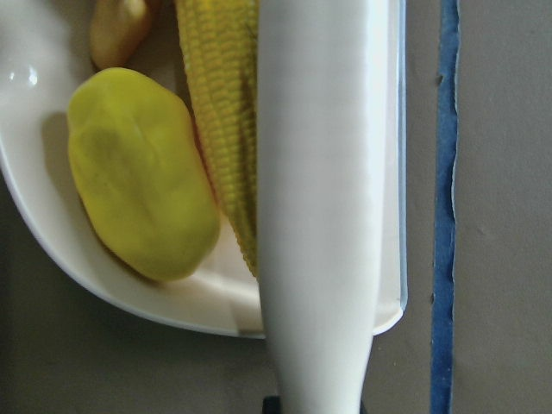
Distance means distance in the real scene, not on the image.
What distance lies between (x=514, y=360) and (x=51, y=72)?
26.0cm

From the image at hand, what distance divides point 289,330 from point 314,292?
12 millimetres

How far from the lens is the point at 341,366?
0.330 feet

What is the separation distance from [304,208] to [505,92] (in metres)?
0.153

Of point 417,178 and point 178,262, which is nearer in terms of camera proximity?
point 178,262

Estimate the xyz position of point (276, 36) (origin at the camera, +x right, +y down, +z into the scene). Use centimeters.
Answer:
(0.0, -4.5, 10.5)

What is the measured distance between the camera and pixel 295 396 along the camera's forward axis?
10.3 centimetres

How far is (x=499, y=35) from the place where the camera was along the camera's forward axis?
0.197 m

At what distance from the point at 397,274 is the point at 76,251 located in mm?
149

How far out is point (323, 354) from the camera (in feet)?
0.329

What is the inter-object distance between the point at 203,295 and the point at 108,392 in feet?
0.309

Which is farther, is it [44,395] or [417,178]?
[44,395]

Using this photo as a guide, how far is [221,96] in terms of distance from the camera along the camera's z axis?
12.8 cm

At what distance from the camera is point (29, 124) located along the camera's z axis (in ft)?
0.544

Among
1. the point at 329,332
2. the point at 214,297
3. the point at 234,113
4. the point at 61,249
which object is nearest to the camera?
the point at 329,332

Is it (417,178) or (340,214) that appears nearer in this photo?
(340,214)

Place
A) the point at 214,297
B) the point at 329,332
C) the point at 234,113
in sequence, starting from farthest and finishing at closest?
the point at 214,297, the point at 234,113, the point at 329,332

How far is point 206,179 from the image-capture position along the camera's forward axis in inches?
6.48

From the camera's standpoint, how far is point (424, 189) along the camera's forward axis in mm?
203

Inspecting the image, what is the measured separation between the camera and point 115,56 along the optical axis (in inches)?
7.63

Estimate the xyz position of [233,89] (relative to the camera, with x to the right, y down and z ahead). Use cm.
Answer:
(-1.4, -3.7, 12.7)

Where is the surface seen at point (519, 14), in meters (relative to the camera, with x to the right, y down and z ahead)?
(0.119, -0.094, 0.195)

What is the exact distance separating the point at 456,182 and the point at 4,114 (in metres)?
0.204
